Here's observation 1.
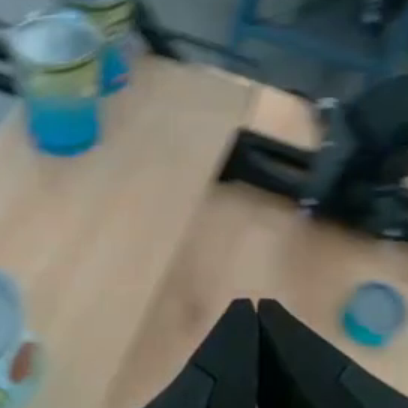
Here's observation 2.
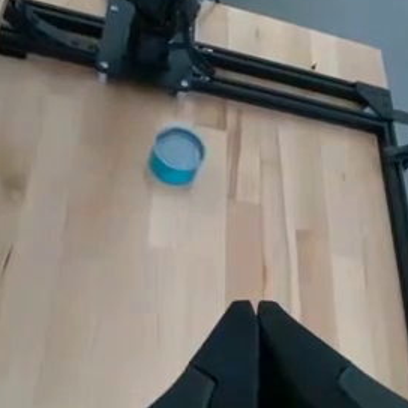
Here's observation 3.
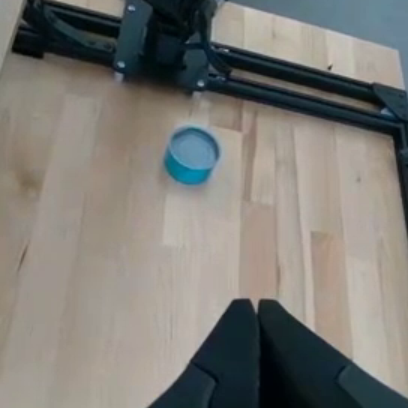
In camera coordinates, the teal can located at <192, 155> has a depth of 0.59 m.
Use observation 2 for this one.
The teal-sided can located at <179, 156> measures 0.06 m across.
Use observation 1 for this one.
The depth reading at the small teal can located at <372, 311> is 0.51 m.
